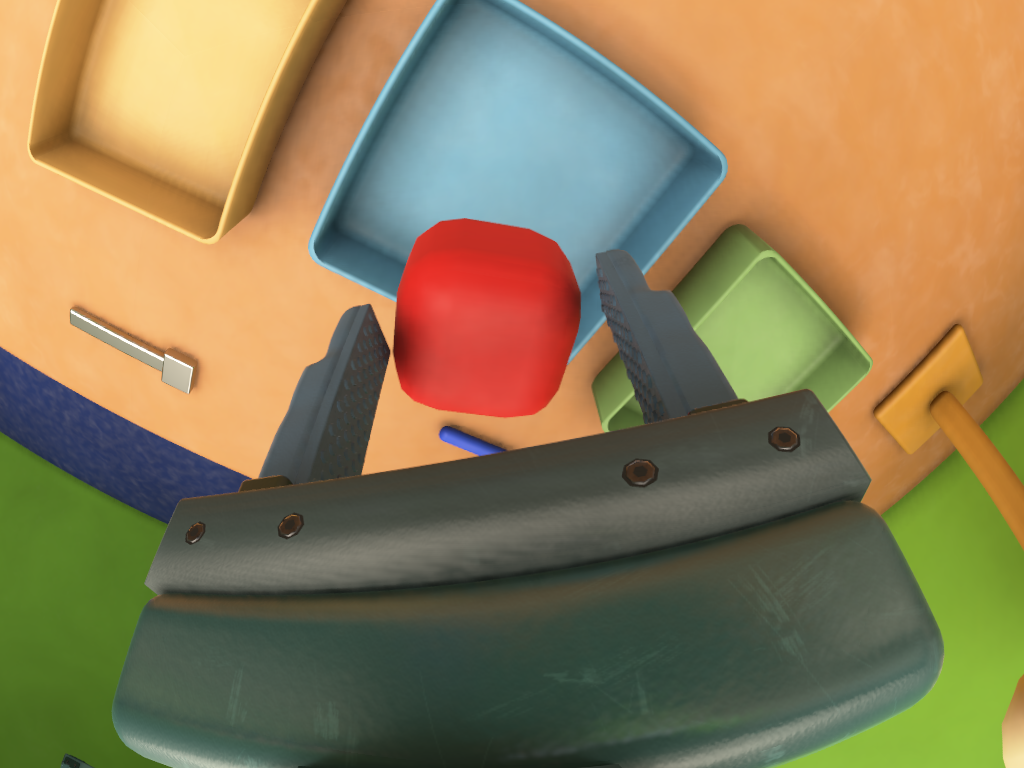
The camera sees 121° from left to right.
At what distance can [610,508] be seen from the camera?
0.06m

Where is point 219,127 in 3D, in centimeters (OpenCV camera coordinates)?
(-17.8, -15.6, 22.9)

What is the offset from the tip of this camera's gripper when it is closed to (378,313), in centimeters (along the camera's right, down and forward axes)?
(-8.5, -2.4, 17.5)

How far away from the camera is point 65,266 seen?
0.885 ft

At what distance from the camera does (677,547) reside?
2.06 inches

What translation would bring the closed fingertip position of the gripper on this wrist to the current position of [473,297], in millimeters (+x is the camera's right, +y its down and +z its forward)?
(-3, 1, -16)

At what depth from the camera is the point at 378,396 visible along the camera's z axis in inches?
5.45

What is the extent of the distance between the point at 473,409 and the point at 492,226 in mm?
62

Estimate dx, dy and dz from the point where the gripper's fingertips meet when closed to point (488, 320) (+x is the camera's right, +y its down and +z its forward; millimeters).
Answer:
(1, 7, -13)

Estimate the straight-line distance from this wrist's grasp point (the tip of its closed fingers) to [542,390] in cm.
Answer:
3.3

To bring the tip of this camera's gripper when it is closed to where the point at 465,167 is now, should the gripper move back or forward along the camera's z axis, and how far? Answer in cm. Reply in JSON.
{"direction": "forward", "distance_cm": 11.2}

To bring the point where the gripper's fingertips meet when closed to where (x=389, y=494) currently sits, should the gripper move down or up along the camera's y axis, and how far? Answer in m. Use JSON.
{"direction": "down", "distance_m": 0.041}

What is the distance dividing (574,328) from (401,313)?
53 millimetres

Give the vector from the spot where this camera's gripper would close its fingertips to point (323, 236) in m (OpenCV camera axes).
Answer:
(-0.100, -0.059, 0.104)

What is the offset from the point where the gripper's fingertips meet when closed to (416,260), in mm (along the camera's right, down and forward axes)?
(-21, -12, -9)

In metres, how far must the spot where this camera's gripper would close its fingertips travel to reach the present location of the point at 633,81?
0.14

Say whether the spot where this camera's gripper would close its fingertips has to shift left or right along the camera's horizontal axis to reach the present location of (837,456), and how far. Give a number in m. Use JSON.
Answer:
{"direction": "right", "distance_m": 0.051}

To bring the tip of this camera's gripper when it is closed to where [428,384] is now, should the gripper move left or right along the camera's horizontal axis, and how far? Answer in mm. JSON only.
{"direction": "left", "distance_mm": 18}

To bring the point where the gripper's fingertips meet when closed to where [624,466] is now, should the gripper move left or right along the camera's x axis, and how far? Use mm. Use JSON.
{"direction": "right", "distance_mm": 23}

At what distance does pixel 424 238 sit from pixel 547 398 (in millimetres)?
68
